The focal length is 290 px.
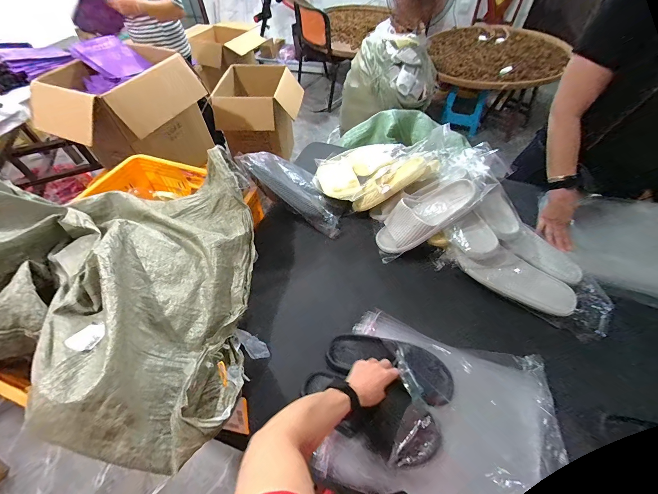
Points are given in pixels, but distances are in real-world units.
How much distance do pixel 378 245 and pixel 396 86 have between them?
189.4 centimetres

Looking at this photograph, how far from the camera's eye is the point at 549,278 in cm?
70.1

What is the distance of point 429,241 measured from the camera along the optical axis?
2.445 ft

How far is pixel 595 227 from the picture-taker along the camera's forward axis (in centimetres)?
80.4

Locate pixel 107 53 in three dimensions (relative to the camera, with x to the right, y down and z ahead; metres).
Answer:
(-1.062, -0.931, 1.387)

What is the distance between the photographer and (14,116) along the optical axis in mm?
1296

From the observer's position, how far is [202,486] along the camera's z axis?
45.20 inches

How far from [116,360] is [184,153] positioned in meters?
1.45

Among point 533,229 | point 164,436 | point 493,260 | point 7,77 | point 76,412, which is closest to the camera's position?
point 76,412

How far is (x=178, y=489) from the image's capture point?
43.51 inches

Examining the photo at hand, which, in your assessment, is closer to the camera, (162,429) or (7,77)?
(162,429)

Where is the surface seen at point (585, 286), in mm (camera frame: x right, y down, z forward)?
(624, 95, 703)

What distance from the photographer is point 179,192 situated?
100.1 cm

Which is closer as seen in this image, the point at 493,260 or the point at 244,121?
the point at 493,260

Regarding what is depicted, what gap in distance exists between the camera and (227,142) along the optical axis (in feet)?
6.89

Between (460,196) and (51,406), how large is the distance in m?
0.83

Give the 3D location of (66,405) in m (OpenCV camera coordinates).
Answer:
(-0.365, 0.221, 0.401)

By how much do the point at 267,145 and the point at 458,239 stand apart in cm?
172.0

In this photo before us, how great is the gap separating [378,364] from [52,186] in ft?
8.47

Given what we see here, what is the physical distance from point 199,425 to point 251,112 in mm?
1895

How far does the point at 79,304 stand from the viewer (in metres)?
0.54

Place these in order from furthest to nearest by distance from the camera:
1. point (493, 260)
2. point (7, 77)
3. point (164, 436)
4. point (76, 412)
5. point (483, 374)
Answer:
point (7, 77), point (493, 260), point (483, 374), point (164, 436), point (76, 412)

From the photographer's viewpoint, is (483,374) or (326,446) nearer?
(326,446)
